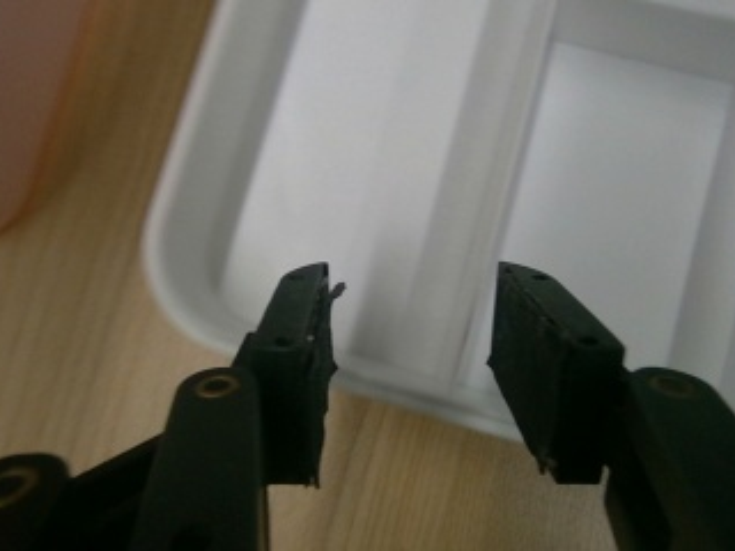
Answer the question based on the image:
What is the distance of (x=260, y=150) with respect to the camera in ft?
0.491

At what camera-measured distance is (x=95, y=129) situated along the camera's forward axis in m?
0.151

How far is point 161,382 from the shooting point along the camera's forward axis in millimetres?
145

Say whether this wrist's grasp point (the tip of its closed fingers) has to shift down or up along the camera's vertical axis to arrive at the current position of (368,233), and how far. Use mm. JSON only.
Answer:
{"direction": "up", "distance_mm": 20}

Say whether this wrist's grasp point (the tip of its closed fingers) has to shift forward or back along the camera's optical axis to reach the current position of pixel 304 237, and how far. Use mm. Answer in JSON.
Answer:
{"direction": "forward", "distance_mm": 34}

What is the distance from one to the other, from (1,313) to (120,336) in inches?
1.49

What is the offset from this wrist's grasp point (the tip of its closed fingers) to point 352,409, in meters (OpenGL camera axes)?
(-0.012, -0.031, -0.029)

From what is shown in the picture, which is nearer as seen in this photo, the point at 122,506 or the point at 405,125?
the point at 122,506

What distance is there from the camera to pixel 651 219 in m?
0.146

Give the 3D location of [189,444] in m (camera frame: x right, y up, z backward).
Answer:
(-0.021, -0.020, -0.058)

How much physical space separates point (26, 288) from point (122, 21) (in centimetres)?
8.8

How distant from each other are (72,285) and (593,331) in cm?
14.3

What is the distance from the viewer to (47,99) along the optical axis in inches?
5.99

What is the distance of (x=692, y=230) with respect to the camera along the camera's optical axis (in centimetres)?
14.6

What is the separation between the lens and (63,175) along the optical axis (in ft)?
0.493

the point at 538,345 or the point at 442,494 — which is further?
the point at 442,494

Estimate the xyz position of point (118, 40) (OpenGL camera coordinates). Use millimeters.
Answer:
(-78, 74, -154)

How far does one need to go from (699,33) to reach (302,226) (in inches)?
4.95

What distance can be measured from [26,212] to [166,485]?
0.442 ft

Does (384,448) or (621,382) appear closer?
(621,382)

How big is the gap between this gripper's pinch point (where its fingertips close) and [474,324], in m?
0.039

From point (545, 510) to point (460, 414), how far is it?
41 mm

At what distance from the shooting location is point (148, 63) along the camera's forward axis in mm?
153

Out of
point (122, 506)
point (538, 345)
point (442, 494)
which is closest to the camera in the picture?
point (122, 506)

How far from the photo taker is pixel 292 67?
152mm

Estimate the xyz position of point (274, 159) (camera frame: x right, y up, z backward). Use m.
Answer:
(-0.028, 0.035, -0.150)

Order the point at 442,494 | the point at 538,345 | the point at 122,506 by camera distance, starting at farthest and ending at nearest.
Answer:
the point at 442,494, the point at 538,345, the point at 122,506
